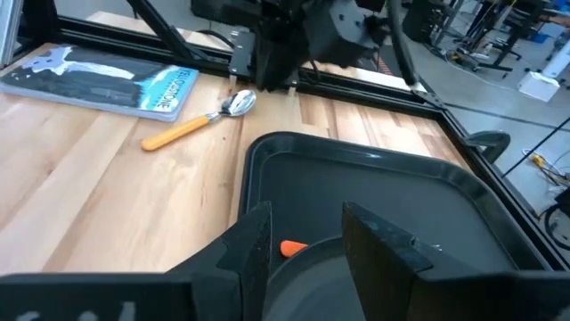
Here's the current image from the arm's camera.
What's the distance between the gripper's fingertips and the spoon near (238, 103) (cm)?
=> approximately 34.7 cm
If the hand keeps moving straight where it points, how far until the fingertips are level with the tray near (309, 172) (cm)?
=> approximately 25.7 cm
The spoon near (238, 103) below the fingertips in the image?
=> no
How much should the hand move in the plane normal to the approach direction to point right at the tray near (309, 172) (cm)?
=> 2.4 cm to the right, 9.1 cm down
